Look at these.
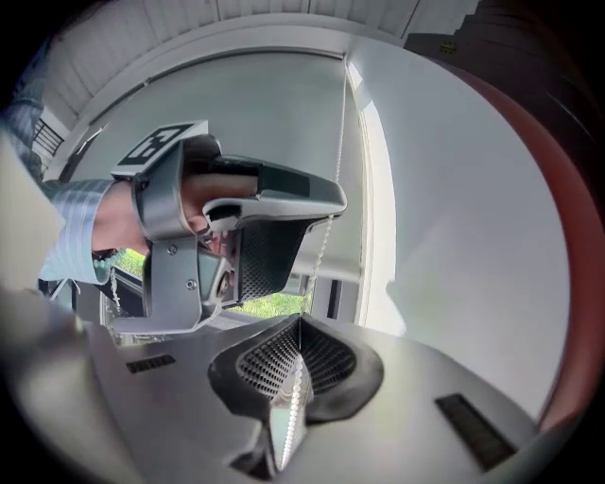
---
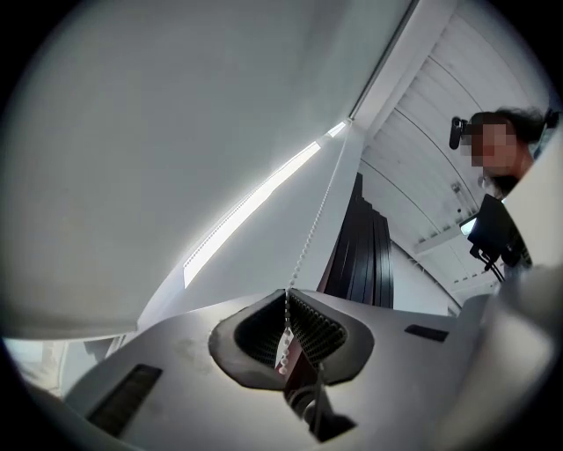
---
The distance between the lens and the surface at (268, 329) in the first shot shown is 0.065m.
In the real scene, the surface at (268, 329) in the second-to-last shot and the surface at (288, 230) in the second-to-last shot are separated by 0.087m, point to point.
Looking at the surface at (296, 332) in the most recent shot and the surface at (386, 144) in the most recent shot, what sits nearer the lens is the surface at (296, 332) in the most recent shot.
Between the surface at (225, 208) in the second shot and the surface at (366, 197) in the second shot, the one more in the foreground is the surface at (225, 208) in the second shot.
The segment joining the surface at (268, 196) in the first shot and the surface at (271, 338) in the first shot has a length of 0.091m.
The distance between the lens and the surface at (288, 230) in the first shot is 0.131m.
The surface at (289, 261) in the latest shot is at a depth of 0.258m.
